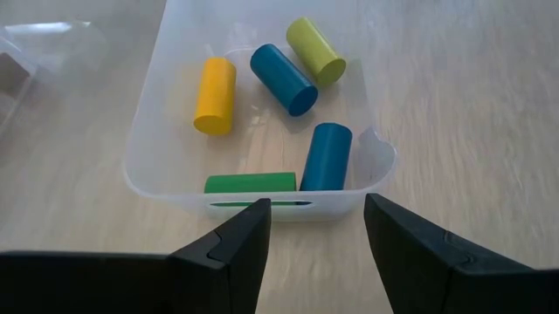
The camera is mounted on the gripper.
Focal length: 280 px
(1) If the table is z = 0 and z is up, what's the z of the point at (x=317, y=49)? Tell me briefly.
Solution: Measured up from the table, the point at (x=317, y=49) is at 3.4 centimetres.
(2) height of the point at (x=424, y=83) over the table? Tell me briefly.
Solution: Relative to the table, the height of the point at (x=424, y=83) is 0.0 centimetres.
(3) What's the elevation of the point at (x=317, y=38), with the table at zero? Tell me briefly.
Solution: Relative to the table, the height of the point at (x=317, y=38) is 3.4 centimetres.
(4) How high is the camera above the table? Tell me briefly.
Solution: The lens's height over the table is 20.4 centimetres.
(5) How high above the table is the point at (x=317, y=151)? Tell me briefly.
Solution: Measured up from the table, the point at (x=317, y=151) is at 3.1 centimetres.
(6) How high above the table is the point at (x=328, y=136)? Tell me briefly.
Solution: The point at (x=328, y=136) is 3.2 centimetres above the table.
